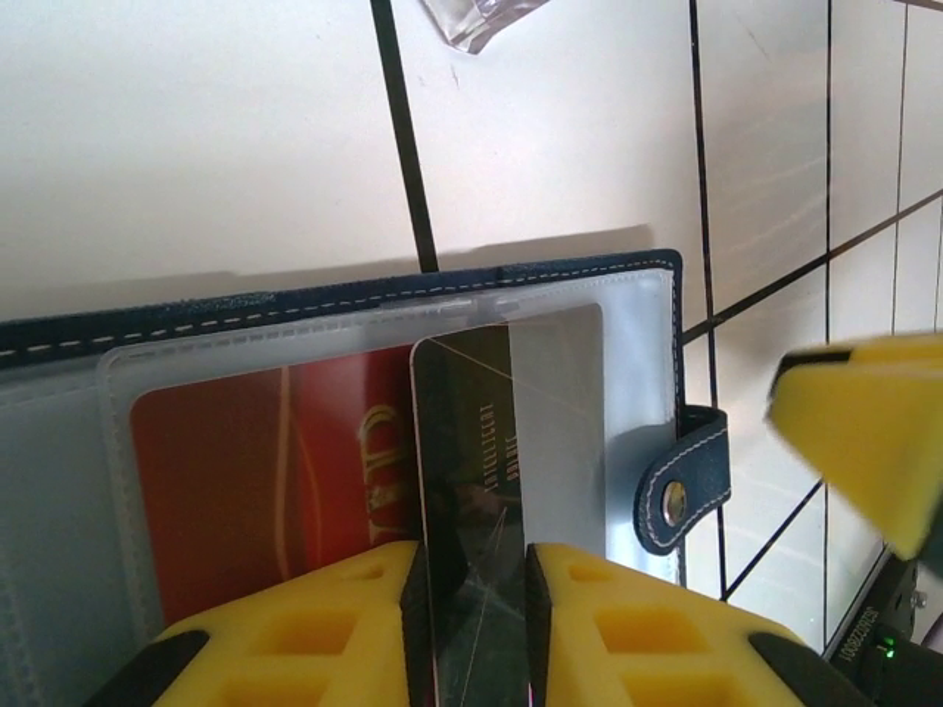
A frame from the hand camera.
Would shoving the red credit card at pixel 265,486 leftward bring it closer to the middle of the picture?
No
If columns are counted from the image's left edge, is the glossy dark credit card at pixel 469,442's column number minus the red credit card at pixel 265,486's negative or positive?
Positive
